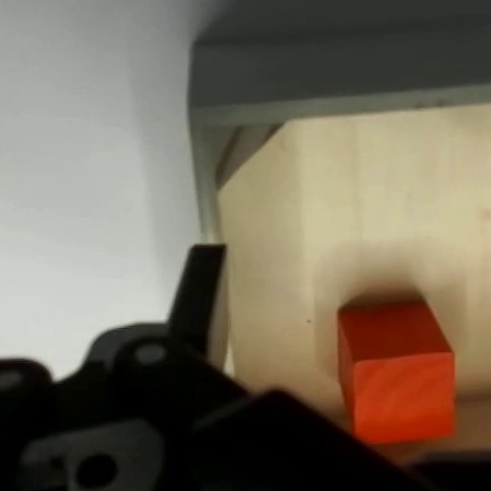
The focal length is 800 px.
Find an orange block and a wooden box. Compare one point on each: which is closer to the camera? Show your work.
Orange block: pixel (402, 390), depth ≈ 23.6 cm
Wooden box: pixel (490, 62), depth ≈ 18.4 cm
Compare the depths: 18.4 < 23.6
Closer to the camera: wooden box
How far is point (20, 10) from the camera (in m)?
0.209
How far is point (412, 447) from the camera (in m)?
0.248
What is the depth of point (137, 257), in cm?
24.0
